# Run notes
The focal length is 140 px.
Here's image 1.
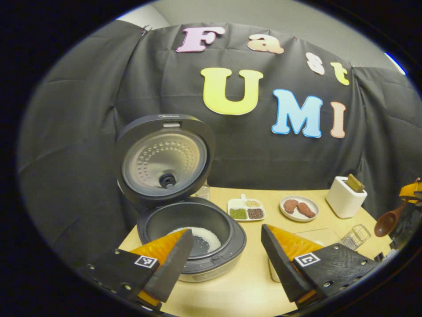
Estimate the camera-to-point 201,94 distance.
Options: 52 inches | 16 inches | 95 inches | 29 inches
29 inches

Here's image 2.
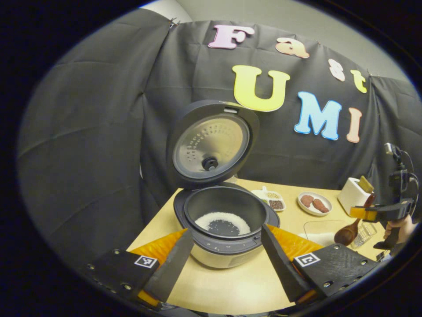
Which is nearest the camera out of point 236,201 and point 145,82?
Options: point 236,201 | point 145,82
point 236,201

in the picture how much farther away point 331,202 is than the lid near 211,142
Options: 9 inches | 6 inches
9 inches

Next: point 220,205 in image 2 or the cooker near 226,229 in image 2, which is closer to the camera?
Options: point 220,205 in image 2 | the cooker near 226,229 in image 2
the cooker near 226,229 in image 2

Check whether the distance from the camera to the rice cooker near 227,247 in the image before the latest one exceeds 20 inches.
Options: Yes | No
No

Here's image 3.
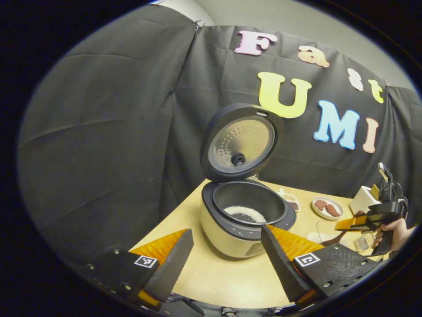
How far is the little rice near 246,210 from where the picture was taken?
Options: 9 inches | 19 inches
19 inches

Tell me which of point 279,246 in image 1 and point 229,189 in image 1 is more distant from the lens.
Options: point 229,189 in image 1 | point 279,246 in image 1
point 229,189 in image 1

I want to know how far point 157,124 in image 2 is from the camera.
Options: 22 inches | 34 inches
34 inches

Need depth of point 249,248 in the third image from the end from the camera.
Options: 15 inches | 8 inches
15 inches

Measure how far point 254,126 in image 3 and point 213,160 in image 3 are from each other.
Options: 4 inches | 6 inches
6 inches

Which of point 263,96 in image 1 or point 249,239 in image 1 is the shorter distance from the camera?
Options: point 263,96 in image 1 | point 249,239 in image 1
point 249,239 in image 1

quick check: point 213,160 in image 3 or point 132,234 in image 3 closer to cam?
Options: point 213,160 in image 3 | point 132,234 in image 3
point 213,160 in image 3

